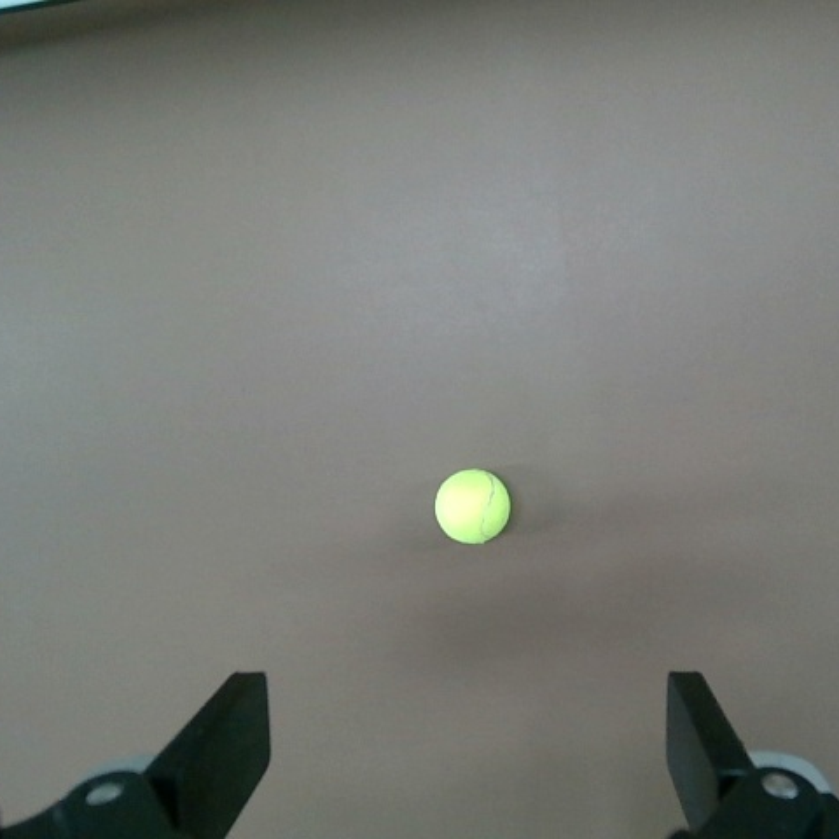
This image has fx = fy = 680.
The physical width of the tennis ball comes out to 2.5 in.
